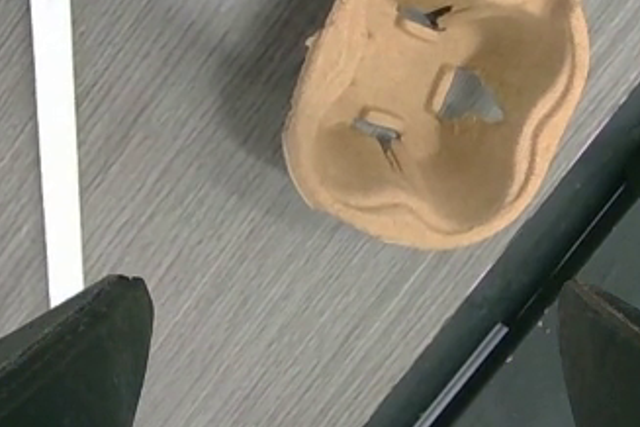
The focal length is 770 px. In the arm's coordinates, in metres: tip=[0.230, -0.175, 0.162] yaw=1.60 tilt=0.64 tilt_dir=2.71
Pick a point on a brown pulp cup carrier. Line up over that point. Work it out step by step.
Brown pulp cup carrier: at (449, 59)
Going straight down, the gripper lands at: (228, 128)
Gap right in the picture ≈ 0.087 m
Gap up in the picture ≈ 0.022 m
Picture right, in the arm's axes = (cos(yaw), sin(yaw)) = (cos(1.60), sin(1.60)) = (-0.029, 1.000)
Picture up, in the arm's axes = (-sin(yaw), cos(yaw)) = (-1.000, -0.029)
Move = gap right × picture right + gap up × picture up = 0.087 × (-0.029, 1.000) + 0.022 × (-1.000, -0.029) = (-0.025, 0.086) m
Target = tip + move = (0.230, -0.175) + (-0.025, 0.086) = (0.205, -0.089) m
Length of the move = √((-0.025)² + 0.086²) = 0.090 m
Lined up before moving (within 0.02 m)? 0.090 ≥ 0.02, so no
